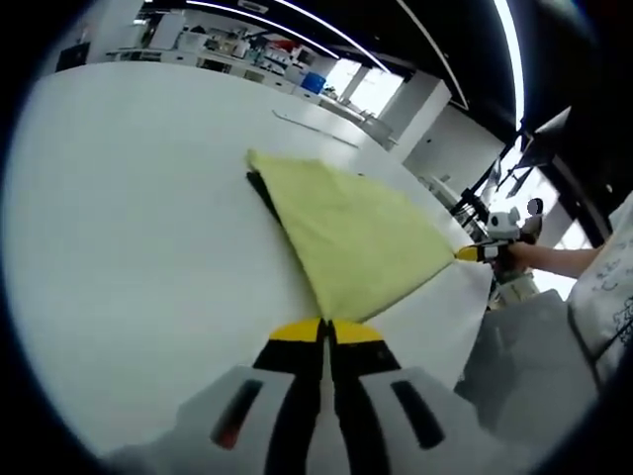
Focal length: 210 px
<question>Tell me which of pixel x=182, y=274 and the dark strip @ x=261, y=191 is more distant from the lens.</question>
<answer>the dark strip @ x=261, y=191</answer>
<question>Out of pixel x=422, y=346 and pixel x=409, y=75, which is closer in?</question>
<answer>pixel x=422, y=346</answer>
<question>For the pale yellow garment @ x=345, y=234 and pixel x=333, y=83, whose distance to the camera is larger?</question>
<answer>pixel x=333, y=83</answer>
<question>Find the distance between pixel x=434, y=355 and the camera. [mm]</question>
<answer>157 mm</answer>
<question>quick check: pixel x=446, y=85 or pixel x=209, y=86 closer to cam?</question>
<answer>pixel x=209, y=86</answer>
